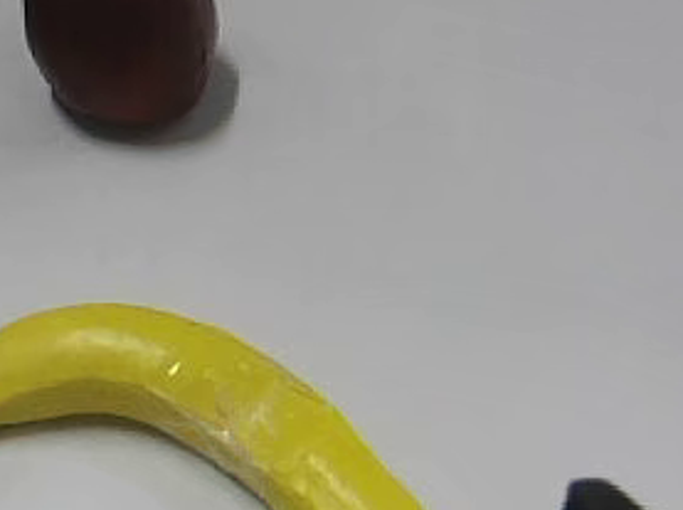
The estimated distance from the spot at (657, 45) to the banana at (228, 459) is 25 cm.
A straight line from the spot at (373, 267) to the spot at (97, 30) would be 12 cm long.
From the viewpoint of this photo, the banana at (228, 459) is 32 cm away.
